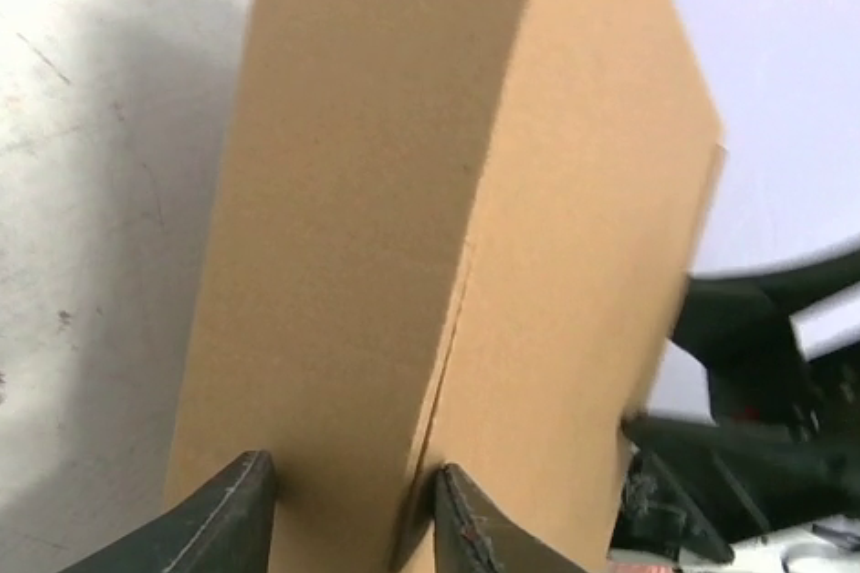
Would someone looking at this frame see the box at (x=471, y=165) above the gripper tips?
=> yes
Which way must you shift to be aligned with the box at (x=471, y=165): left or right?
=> right
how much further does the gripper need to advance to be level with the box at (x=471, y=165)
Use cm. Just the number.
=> 3.2
